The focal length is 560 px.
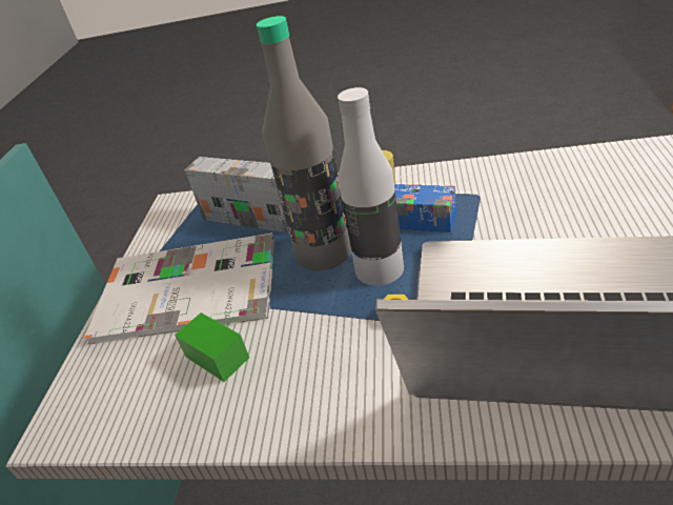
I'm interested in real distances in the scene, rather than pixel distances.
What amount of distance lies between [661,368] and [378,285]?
32.7 cm

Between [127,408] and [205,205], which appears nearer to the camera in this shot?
[127,408]

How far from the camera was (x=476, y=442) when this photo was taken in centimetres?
49.9

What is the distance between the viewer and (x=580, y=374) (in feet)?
1.414

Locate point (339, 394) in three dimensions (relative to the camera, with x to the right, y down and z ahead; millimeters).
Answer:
(2, 142, 561)

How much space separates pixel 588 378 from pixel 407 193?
0.363 meters

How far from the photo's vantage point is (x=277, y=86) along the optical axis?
584mm

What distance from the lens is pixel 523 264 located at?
646 millimetres

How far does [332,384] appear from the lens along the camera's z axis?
22.51 inches

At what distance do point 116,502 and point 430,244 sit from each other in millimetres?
844

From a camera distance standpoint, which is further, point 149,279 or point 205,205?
point 205,205

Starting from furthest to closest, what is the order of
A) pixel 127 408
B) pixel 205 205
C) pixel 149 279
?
pixel 205 205, pixel 149 279, pixel 127 408

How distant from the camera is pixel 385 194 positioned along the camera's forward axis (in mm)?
601

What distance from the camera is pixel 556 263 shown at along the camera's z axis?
63.9cm

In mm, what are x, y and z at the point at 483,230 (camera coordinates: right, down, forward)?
(187, -28, 726)

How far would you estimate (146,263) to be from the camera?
30.26 inches

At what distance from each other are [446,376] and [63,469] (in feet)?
1.297

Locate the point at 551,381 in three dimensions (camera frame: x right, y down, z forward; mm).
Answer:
(171, 103, 455)

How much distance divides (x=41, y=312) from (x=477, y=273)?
0.716 metres

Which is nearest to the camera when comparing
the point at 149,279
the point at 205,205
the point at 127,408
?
the point at 127,408

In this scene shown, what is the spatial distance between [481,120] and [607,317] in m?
2.360

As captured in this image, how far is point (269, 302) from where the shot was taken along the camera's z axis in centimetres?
68.1
